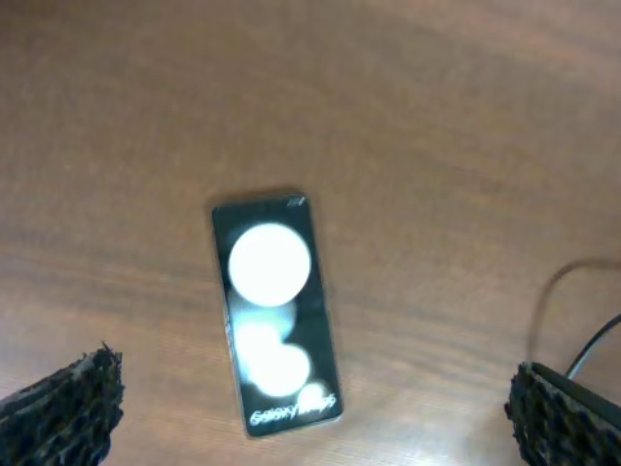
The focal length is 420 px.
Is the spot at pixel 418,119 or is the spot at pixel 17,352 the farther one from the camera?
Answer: the spot at pixel 418,119
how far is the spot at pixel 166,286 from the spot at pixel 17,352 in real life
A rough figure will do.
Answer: 102 millimetres
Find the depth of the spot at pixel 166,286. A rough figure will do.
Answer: 296 millimetres
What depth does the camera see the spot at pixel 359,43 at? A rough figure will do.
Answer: 332 millimetres
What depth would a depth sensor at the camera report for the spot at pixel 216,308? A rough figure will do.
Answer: 300 millimetres
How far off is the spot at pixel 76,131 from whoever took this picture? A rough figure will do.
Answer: 296 millimetres
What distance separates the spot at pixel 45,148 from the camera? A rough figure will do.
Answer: 292 millimetres
